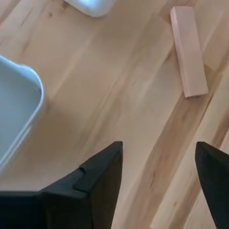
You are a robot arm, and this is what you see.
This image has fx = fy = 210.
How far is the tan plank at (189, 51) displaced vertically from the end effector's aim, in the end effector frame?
Up: 1.7in
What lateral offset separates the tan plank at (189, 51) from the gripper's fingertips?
Right: 1.9in
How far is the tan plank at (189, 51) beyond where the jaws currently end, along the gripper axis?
7.4in
